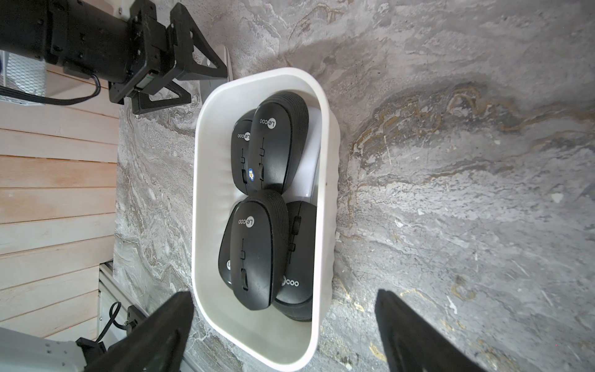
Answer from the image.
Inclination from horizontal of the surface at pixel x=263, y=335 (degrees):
78°
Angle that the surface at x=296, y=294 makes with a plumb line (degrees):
74°
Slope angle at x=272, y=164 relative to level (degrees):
14°
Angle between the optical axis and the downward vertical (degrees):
30°
